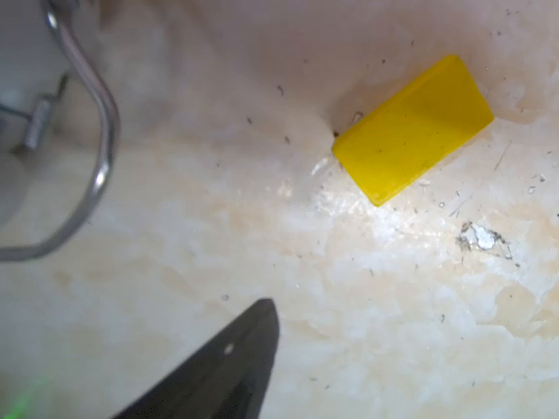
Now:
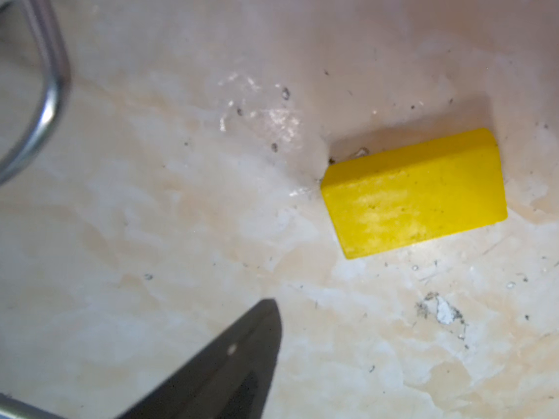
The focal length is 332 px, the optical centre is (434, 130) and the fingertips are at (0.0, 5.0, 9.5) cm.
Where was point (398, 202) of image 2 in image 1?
[398, 138]
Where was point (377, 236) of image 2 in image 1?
[393, 175]
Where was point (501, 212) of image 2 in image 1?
[488, 117]
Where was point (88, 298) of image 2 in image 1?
[183, 336]
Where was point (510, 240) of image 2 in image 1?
[512, 147]
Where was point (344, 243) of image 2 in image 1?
[369, 193]
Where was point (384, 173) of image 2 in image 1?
[376, 116]
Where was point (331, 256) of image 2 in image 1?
[367, 220]
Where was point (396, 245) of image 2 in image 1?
[412, 178]
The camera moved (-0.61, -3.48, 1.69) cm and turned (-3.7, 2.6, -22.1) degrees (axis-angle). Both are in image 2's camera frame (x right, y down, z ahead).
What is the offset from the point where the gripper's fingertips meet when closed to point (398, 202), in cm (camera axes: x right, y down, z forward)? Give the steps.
Match in image 1: (398, 138)
Lens distortion: small
Without the rotation = (398, 138) rotated by (3.7, -2.6, 22.1) degrees = (387, 100)
Shift in y = 100 - 202 = -102 px
Pixels from centre = 100 - 130 = -30 px
Depth = (focal length * move down - pixels from centre * move ahead) / shift = (332 * (-3.48) - (-30) * 1.69) / (-102) = (-1155.36 - (-50.7)) / (-102) = -1104.66 / (-102) = 10.8 cm
Right of the camera ≈ -1.2 cm
Down from the camera ≈ 2.2 cm
From the fingertips = (right, down, depth) - fingertips = (-1.2, 2.2, 10.8) - (0.0, 5.0, 9.5) = (-1.2, -2.8, 1.3) cm
Would the fingertips close on that exact spot? no
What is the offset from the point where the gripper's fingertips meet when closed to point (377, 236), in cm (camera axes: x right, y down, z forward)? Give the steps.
Match in image 1: (393, 175)
Lens distortion: small
Without the rotation = (393, 175) rotated by (3.7, -2.6, 22.1) degrees = (368, 133)
Shift in y = 133 - 236 = -103 px
Pixels from centre = 133 - 130 = 3 px
Depth = (focal length * move down - pixels from centre * move ahead) / shift = (332 * (-3.48) - 3 * 1.69) / (-103) = (-1155.36 - 5.07) / (-103) = -1160.43 / (-103) = 11.3 cm
Right of the camera ≈ -2.0 cm
Down from the camera ≈ 3.4 cm
From the fingertips = (right, down, depth) - fingertips = (-2.0, 3.4, 11.3) - (0.0, 5.0, 9.5) = (-2.0, -1.6, 1.8) cm
Would the fingertips close on that exact spot? no
